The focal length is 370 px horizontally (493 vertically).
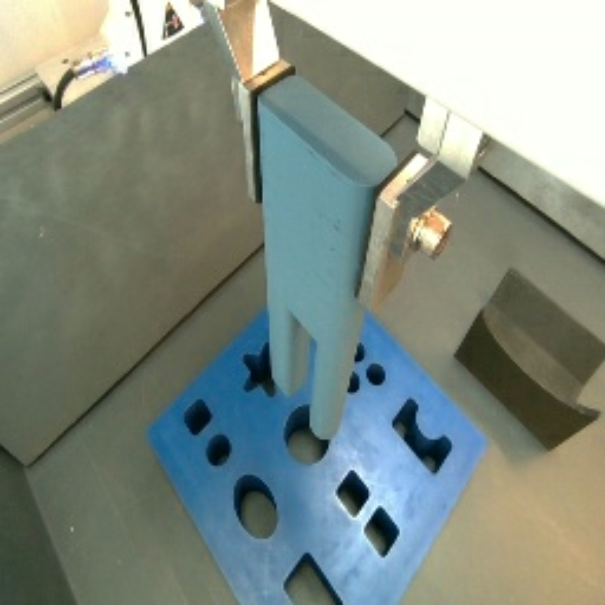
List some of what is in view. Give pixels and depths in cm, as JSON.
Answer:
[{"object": "blue slab", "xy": [284, 464], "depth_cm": 34.2}]

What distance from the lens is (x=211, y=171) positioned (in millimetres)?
458

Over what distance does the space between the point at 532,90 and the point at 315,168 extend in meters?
0.07

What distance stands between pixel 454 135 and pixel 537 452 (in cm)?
40.4

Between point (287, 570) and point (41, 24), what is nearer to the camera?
point (287, 570)

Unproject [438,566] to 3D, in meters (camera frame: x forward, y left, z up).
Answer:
(0.349, -0.136, -0.187)

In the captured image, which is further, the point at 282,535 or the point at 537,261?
the point at 537,261

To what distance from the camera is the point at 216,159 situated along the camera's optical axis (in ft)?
1.51

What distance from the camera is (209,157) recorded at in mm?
455

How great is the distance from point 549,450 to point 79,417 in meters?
0.51

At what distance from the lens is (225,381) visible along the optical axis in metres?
0.38

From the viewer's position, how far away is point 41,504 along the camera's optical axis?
373mm

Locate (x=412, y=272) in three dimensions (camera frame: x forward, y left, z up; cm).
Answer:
(49.4, -15.6, 3.2)

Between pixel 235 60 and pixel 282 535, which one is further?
pixel 282 535

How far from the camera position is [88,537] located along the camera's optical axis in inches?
14.20

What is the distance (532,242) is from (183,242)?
476mm

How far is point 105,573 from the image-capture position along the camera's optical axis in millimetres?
348

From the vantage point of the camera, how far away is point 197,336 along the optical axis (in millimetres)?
455
